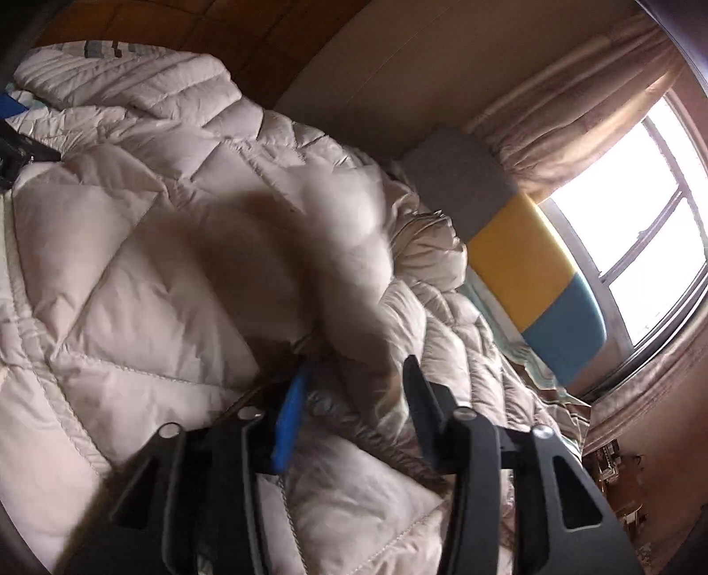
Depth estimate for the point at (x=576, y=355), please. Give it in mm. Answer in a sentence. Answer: From where the picture was taken, the point at (x=576, y=355) is about 816 mm away.
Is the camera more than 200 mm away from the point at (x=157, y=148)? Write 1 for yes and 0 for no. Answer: 0
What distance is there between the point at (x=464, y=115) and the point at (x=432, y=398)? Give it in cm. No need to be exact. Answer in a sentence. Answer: The vector from the point at (x=464, y=115) to the point at (x=432, y=398) has a length of 127 cm.
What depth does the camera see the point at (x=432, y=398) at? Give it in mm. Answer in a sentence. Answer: Relative to the camera, the point at (x=432, y=398) sits at a depth of 87 mm.
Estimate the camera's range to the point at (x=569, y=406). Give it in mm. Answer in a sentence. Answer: The range from the camera to the point at (x=569, y=406) is 701 mm.
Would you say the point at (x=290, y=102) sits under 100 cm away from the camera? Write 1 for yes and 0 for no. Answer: 0
